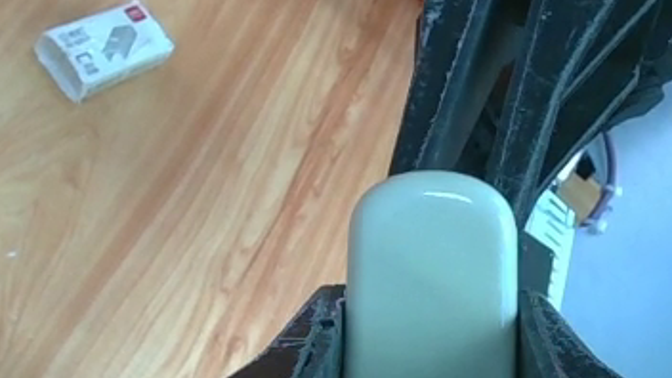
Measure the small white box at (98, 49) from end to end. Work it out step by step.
True size: about 5.5 cm
Endpoints: (50, 72), (158, 22)
Size in the image = sqrt((158 - 50)^2 + (72 - 22)^2) = 119 px
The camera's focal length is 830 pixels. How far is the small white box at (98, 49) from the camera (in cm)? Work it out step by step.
Depth = focal length * true size / size in the image = 830 * 5.5 / 119 = 38.4 cm
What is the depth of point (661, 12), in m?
0.186
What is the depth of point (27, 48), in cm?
37.5
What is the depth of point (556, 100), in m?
0.152
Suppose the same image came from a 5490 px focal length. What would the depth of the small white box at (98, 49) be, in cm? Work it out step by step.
Depth = focal length * true size / size in the image = 5490 * 5.5 / 119 = 253.7 cm
